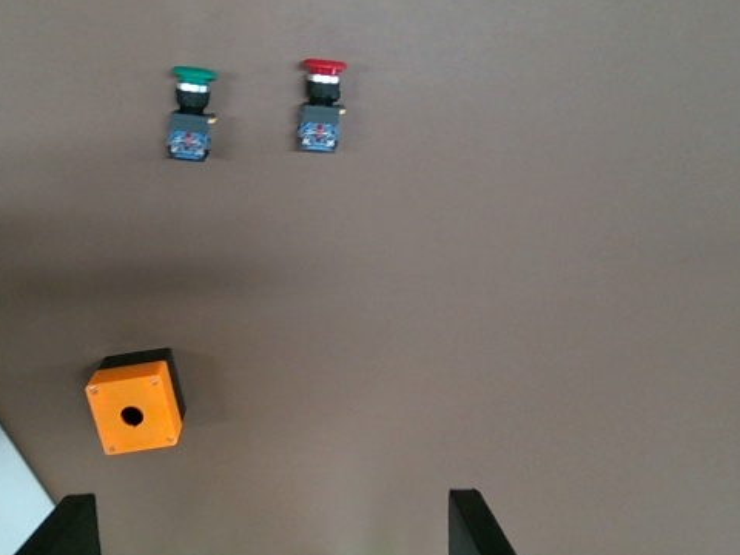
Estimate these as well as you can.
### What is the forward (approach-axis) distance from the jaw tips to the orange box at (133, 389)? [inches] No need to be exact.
16

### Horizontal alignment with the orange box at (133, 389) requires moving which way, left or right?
left

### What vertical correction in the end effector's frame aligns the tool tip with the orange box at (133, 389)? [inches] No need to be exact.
down 3

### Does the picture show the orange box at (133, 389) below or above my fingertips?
above

